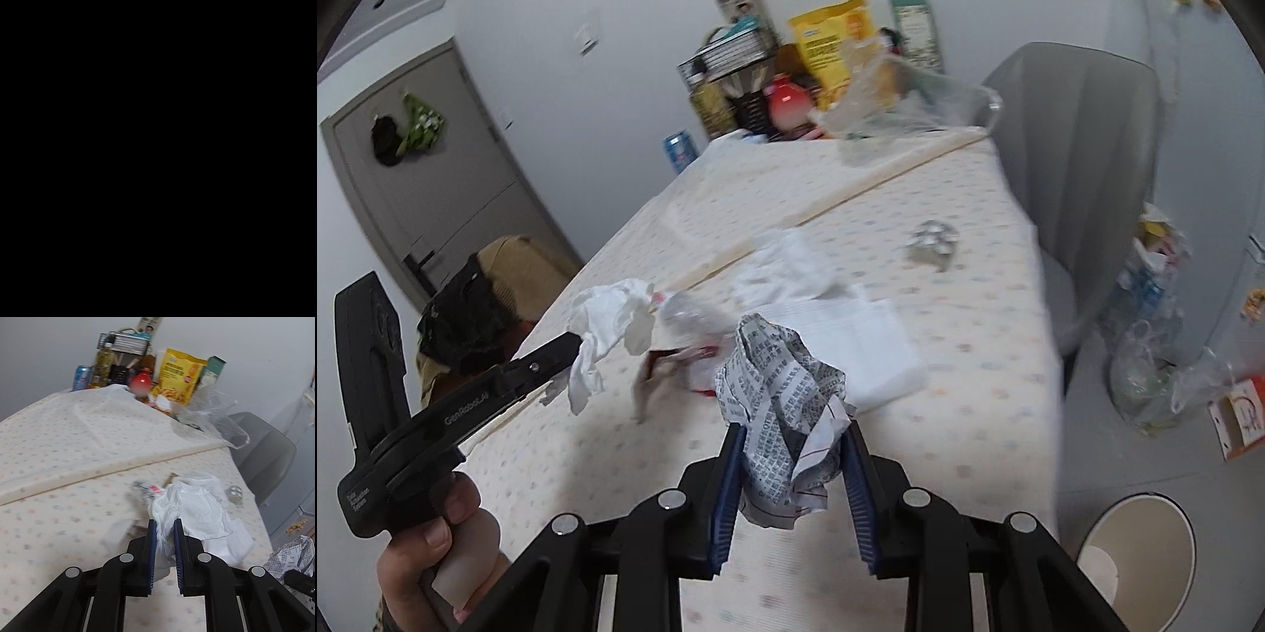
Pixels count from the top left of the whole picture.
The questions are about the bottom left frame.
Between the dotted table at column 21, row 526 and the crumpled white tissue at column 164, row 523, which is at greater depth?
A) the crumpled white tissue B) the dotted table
B
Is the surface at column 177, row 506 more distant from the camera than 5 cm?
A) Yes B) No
A
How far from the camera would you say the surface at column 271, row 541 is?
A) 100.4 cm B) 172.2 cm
A
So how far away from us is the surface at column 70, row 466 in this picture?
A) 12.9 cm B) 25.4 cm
B
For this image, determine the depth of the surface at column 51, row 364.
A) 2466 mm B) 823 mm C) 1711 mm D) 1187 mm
B
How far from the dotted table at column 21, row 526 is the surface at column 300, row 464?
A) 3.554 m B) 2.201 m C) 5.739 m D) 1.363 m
D
